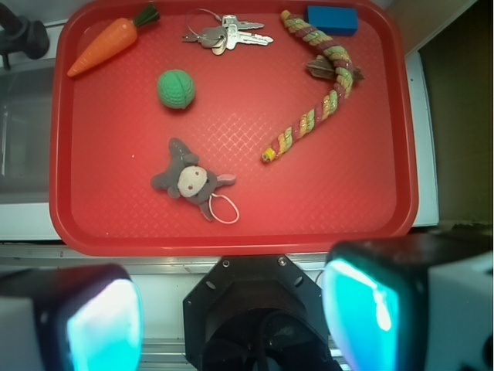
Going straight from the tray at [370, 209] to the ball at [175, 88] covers 24 centimetres.
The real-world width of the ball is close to 4 centimetres.
